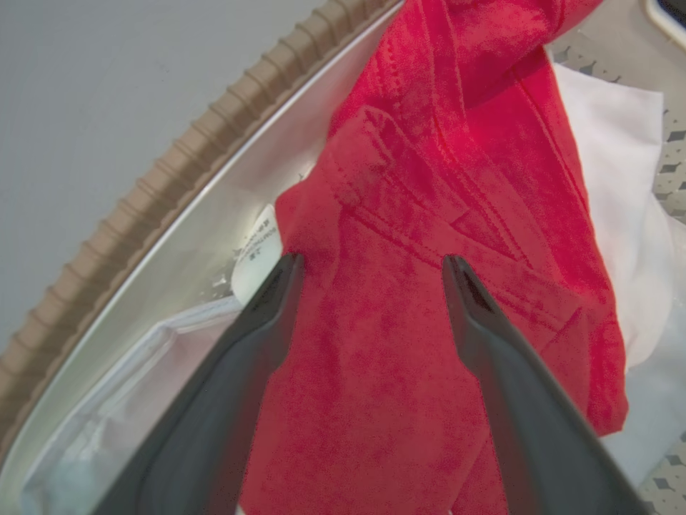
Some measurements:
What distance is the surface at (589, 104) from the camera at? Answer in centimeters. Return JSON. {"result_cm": 14.7}
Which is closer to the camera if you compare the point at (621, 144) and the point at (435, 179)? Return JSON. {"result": "point at (435, 179)"}
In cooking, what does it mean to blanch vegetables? Boil them briefly, then cool them quickly
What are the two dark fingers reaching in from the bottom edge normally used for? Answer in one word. Gripping
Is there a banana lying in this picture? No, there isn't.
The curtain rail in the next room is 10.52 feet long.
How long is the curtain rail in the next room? The curtain rail in the next room is 10.52 feet long.
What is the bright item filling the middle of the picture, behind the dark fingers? Red cloth with stitched seams
